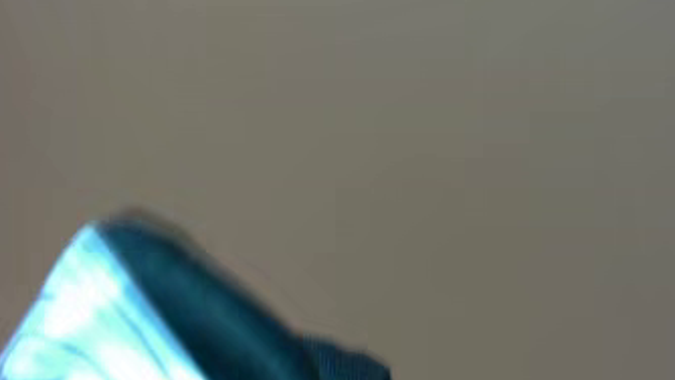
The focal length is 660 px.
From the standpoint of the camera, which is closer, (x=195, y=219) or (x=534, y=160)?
(x=534, y=160)

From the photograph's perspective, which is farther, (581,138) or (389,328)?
(389,328)

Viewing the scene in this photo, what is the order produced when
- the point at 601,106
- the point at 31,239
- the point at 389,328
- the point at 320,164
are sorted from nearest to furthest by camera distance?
the point at 601,106
the point at 320,164
the point at 389,328
the point at 31,239

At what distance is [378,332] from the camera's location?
1.328ft

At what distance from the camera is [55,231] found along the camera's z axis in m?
0.439

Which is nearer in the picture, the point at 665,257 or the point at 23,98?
the point at 665,257

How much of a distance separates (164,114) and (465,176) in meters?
0.178

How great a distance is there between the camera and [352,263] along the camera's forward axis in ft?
1.282

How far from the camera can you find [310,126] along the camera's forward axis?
366mm

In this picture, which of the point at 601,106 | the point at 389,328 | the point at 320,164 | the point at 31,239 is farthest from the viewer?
the point at 31,239

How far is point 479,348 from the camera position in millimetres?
393

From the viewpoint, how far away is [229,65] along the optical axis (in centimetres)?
36.6

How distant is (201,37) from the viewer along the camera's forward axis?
1.197ft

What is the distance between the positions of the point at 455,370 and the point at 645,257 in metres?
0.130

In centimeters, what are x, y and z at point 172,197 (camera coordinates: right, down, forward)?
(-10.1, 0.4, 40.5)

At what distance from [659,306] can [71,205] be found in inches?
14.13

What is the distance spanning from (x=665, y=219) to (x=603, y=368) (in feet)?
0.324

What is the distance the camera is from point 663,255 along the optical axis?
0.346 metres

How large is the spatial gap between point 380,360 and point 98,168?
21.2 cm

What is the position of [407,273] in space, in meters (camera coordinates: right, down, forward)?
(0.041, 0.049, 0.385)

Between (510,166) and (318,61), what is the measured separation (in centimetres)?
11.7

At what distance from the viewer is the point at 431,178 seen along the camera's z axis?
0.360m

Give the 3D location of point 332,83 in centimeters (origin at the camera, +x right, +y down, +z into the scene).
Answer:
(-0.3, -5.8, 35.5)
